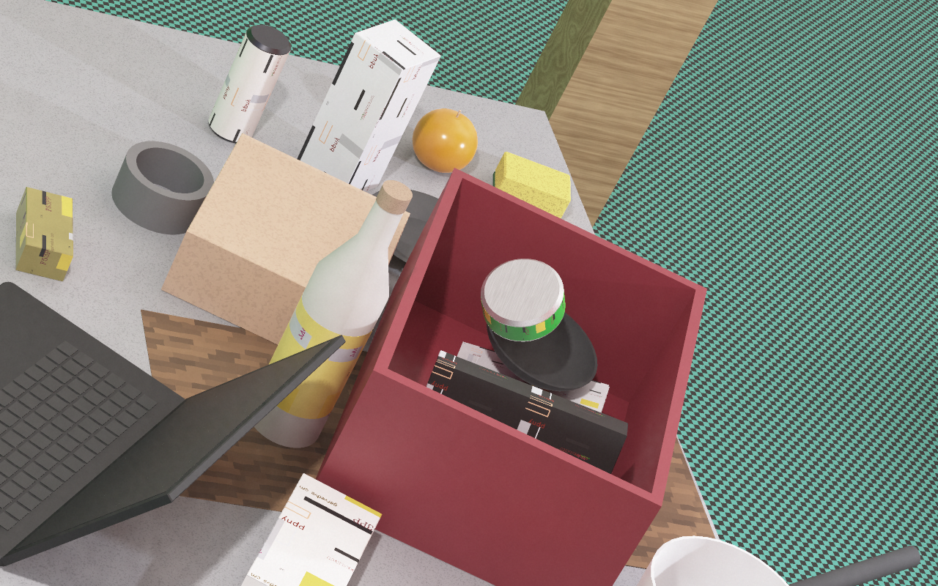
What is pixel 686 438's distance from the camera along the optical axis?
155.50 inches

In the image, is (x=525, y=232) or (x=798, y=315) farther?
(x=798, y=315)

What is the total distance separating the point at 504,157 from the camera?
10.031ft

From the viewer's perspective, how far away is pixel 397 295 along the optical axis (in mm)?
2630

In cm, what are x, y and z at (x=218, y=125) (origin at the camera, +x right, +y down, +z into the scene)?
(-28.3, -18.9, 289.9)

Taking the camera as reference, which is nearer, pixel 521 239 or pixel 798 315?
pixel 521 239

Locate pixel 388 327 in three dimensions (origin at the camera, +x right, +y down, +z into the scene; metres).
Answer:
(-0.079, 0.034, 2.500)

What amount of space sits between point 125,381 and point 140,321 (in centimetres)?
11.8

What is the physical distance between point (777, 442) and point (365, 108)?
141.4 centimetres

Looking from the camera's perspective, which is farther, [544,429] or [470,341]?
[470,341]

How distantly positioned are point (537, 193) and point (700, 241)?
4.681ft

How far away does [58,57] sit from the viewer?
2900mm

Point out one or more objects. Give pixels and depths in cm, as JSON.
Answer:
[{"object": "sponge", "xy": [533, 183], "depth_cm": 303.6}]

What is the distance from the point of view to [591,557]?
2.458 m

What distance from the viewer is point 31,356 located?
8.070 feet

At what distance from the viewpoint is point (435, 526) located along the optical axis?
247.3 centimetres

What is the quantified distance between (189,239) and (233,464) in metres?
0.260

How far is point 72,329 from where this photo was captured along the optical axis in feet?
8.258
